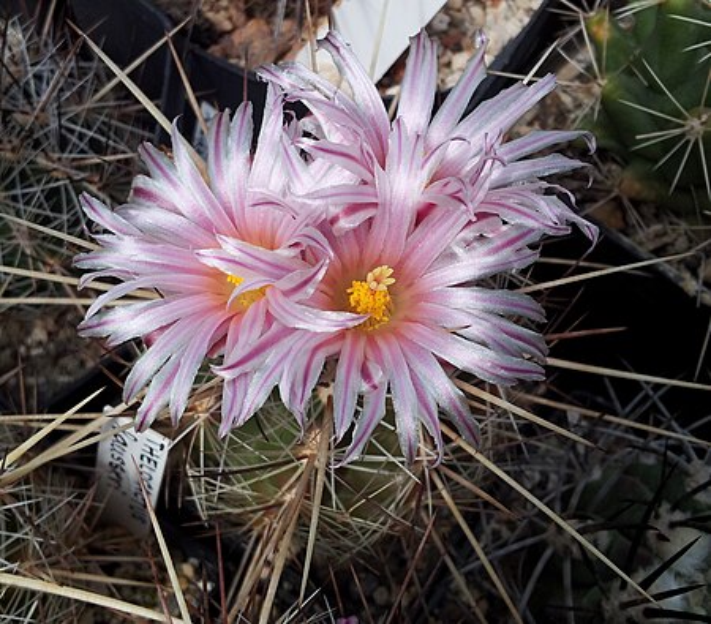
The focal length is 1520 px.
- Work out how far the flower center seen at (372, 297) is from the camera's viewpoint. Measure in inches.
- roughly 10.6 in
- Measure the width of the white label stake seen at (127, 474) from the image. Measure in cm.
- roughly 1.5 cm
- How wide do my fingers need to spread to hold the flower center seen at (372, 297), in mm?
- roughly 8 mm
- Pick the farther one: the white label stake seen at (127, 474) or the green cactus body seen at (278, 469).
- the white label stake
